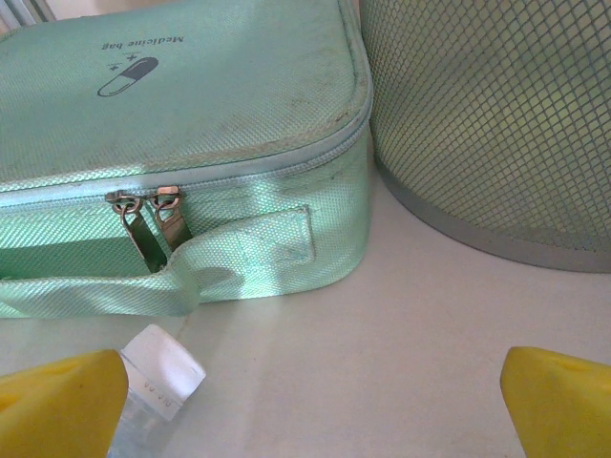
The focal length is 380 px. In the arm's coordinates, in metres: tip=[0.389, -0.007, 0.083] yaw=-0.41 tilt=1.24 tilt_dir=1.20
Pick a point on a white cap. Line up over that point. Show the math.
White cap: pixel (158, 380)
Where the gripper would land: (335, 449)
Gap right in the image ≈ -0.058 m
Gap up in the image ≈ 0.013 m
Image right, in the arm's axes = (cos(yaw), sin(yaw)) = (cos(-0.41), sin(-0.41)) = (0.917, -0.399)
Image up, in the arm's axes = (-sin(yaw), cos(yaw)) = (0.399, 0.917)
Move = gap right * image right + gap up * image up = -0.058 * (0.917, -0.399) + 0.013 * (0.399, 0.917) = (-0.048, 0.035) m
Goal = tip + move = (0.389, -0.007) + (-0.048, 0.035) = (0.341, 0.028) m
Length of the move = sqrt((-0.048)^2 + 0.035^2) = 0.059 m
Already lined up (within 0.02 m)? 0.059 >= 0.02, so no
